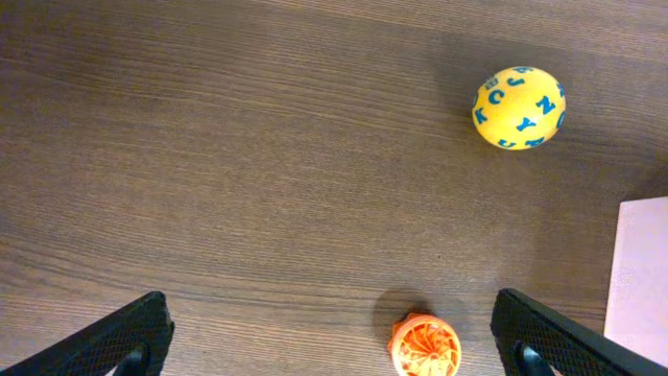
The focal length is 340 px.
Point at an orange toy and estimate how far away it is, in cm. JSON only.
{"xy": [425, 348], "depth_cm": 24.8}
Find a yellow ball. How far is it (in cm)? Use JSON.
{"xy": [518, 111], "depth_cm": 24.7}
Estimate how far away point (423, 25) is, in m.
0.319
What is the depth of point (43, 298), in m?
0.265
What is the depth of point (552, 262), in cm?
29.1
